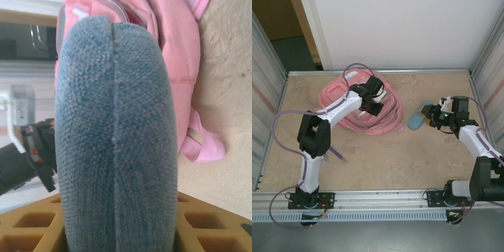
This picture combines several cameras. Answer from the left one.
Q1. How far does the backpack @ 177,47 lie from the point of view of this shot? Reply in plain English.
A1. The depth of the backpack @ 177,47 is 22.6 cm.

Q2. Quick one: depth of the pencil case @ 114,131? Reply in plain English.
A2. The pencil case @ 114,131 sits 5.2 cm from the camera.

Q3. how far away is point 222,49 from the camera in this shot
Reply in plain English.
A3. From the viewpoint of this photo, point 222,49 is 21.3 cm away.

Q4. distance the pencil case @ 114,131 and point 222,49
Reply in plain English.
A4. The distance separating the pencil case @ 114,131 and point 222,49 is roughly 20.7 cm.

